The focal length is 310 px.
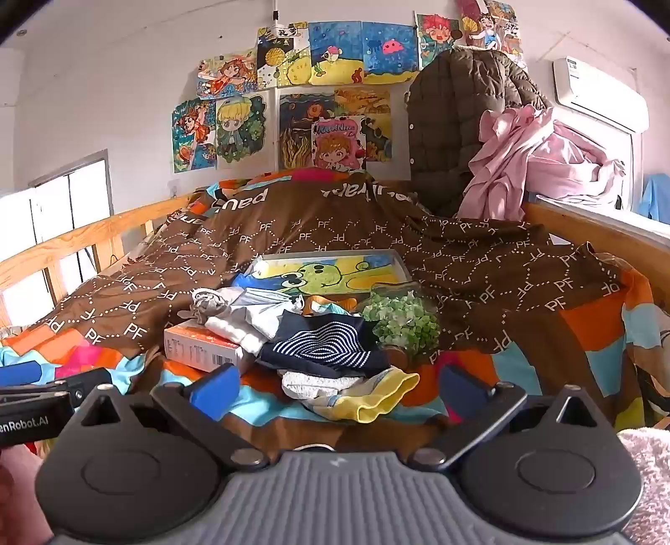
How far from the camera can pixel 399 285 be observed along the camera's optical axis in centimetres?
50.7

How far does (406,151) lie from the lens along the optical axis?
132.4 cm

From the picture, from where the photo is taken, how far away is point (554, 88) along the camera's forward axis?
112.8 cm

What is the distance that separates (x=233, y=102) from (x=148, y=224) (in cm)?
76.7

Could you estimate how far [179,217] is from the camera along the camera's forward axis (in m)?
0.990

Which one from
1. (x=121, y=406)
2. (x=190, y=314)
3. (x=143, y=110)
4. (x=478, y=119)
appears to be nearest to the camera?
(x=121, y=406)

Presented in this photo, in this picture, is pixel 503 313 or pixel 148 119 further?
pixel 148 119

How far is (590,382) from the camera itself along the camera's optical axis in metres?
0.237

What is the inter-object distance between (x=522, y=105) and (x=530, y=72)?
2.375ft

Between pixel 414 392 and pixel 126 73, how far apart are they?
6.546 feet

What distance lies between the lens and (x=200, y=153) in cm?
131.3

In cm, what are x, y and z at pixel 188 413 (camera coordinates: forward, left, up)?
(6.7, 3.8, -3.1)

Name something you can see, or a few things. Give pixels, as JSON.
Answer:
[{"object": "air conditioner", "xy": [599, 92]}]

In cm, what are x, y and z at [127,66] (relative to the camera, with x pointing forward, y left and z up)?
(107.7, 118.9, 126.3)

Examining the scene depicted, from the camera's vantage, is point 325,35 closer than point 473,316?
No

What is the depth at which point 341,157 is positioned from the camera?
1.330 m

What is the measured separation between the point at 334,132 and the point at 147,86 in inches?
42.45

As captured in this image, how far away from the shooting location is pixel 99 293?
1.394 ft
